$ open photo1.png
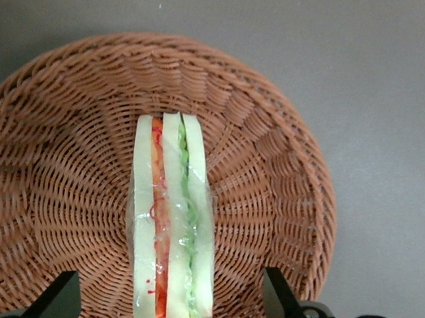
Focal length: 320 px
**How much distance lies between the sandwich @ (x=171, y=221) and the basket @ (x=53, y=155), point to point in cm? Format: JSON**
{"result_cm": 14.1}

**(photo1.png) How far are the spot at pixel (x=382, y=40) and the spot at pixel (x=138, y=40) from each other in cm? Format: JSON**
{"result_cm": 20.6}

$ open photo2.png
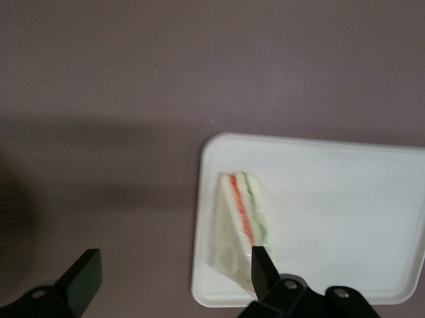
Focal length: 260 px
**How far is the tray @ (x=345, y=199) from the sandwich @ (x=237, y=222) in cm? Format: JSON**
{"result_cm": 17.1}

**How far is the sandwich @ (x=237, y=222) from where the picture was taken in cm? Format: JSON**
{"result_cm": 36.6}

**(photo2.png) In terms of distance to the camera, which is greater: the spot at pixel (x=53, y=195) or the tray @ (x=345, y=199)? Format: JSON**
{"result": "tray @ (x=345, y=199)"}

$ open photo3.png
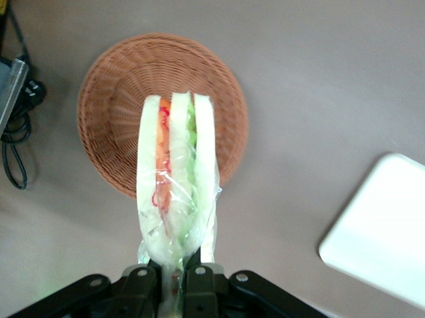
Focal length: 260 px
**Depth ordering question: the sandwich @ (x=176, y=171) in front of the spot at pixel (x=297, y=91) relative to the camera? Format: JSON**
{"result": true}

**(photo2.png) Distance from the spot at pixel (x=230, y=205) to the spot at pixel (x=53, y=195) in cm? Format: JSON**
{"result_cm": 23.7}

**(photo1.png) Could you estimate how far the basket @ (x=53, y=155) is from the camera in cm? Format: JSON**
{"result_cm": 27.0}

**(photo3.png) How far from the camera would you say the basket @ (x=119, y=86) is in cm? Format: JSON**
{"result_cm": 46.5}

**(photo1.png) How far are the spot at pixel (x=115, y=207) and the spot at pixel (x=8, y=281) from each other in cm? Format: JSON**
{"result_cm": 10.6}

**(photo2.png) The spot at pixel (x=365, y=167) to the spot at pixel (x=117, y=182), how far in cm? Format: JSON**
{"result_cm": 36.0}

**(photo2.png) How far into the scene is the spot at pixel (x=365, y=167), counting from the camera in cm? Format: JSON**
{"result_cm": 38.4}

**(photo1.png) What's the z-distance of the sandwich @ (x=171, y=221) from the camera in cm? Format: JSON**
{"result_cm": 19.3}

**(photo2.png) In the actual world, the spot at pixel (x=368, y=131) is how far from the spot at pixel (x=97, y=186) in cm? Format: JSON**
{"result_cm": 38.9}

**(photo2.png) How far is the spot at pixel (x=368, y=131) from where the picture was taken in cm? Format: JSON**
{"result_cm": 37.3}

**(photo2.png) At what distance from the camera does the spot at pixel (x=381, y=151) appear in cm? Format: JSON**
{"result_cm": 38.2}

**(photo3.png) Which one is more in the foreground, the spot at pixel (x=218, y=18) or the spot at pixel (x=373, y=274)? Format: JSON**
{"result": "spot at pixel (x=218, y=18)"}

